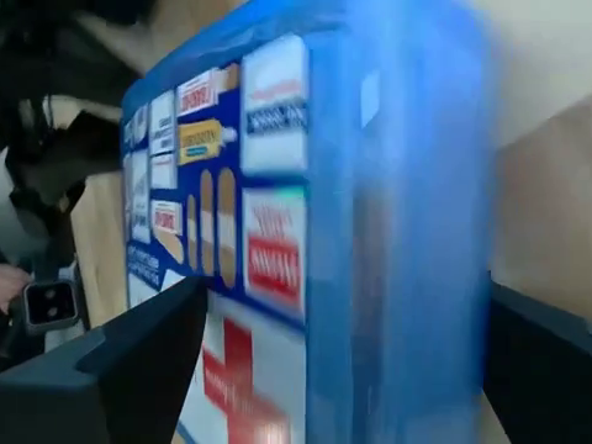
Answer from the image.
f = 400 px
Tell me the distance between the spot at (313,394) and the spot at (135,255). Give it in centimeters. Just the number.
9.9
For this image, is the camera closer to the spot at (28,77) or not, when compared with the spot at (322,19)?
No
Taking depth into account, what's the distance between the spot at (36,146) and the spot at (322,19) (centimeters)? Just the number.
17.9
